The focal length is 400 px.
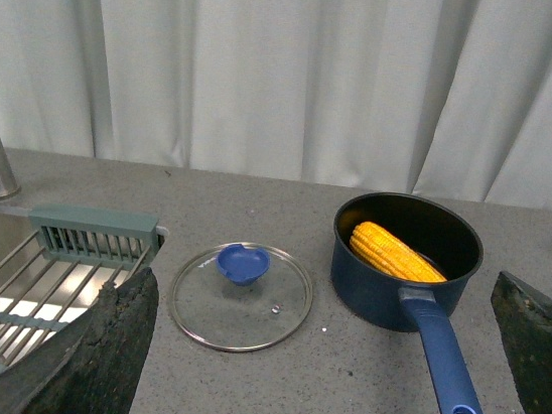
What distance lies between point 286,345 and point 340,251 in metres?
0.12

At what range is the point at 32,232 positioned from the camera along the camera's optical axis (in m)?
0.63

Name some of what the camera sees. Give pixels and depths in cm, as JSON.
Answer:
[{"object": "rack", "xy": [23, 284], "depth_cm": 56.7}]

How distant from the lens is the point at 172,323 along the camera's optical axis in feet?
1.45

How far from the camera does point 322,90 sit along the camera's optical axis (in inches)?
25.15

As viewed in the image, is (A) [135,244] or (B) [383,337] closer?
(B) [383,337]

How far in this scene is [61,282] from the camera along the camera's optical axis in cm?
56.7

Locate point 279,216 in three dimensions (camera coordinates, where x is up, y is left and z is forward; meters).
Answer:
(-0.014, -0.006, 0.625)

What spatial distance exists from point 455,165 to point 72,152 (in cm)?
69.1

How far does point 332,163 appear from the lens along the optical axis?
2.295ft

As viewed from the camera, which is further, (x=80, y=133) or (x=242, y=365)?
(x=80, y=133)

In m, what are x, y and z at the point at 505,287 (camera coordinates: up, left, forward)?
(-0.019, -0.054, 0.092)

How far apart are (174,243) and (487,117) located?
1.649 feet

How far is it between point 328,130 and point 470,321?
14.28 inches

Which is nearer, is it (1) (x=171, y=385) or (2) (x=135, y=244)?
(1) (x=171, y=385)

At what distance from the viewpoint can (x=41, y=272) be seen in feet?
1.90

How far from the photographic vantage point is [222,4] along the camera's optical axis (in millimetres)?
579

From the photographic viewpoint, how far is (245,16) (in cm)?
58.3
